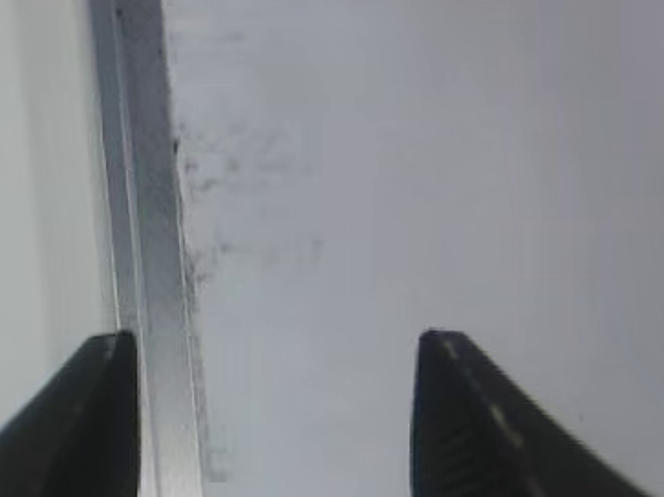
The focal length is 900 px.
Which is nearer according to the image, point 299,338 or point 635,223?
point 299,338

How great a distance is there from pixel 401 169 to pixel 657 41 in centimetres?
7.5

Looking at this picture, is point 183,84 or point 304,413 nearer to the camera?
point 183,84

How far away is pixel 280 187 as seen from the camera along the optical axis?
212mm

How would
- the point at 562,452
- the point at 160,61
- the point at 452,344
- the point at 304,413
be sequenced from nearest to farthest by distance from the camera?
1. the point at 562,452
2. the point at 452,344
3. the point at 160,61
4. the point at 304,413

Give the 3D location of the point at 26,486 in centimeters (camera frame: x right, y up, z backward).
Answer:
(-2.7, -2.1, -8.1)

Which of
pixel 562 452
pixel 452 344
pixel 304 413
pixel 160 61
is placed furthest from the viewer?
pixel 304 413

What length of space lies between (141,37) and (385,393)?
104 millimetres

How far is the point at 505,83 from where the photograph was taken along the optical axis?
22.4cm

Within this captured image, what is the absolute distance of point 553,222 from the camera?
0.766 ft

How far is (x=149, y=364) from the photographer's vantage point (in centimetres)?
21.0

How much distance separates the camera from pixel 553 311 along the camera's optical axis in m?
0.237

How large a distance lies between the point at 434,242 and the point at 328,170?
0.107ft

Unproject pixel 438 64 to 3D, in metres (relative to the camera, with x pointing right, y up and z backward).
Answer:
(0.026, 0.045, -0.218)

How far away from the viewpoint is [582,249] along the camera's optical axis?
237 millimetres

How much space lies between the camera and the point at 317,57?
0.209 metres

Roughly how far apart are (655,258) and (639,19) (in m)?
0.062

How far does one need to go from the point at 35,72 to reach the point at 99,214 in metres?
0.036

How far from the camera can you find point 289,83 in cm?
20.8

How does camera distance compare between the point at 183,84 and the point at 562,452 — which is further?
the point at 183,84

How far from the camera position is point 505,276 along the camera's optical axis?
0.761ft

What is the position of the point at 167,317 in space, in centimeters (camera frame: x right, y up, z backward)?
(-3.8, -1.6, -20.9)
